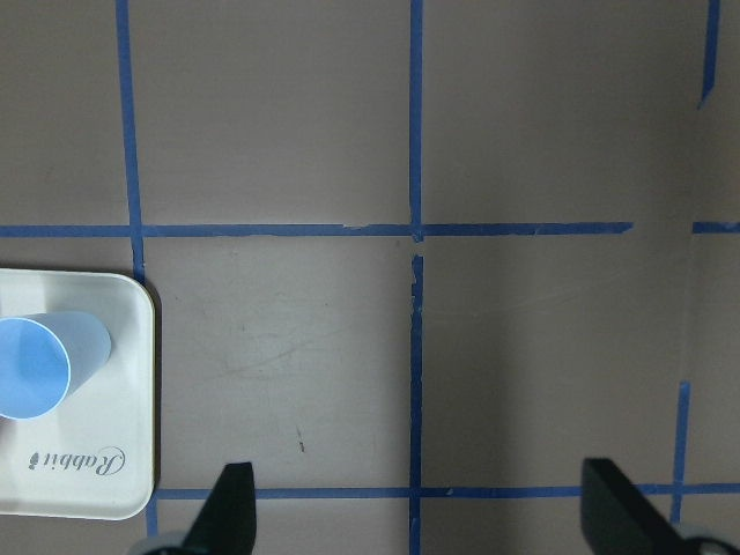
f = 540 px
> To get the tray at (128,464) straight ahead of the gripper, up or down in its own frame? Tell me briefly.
The gripper should go down.
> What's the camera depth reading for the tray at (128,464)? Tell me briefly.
The tray appears at a camera distance of 48.2 centimeters.
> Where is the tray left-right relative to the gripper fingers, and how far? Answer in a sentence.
The side offset from the fingertips to the tray works out to 23.5 centimeters to the left.
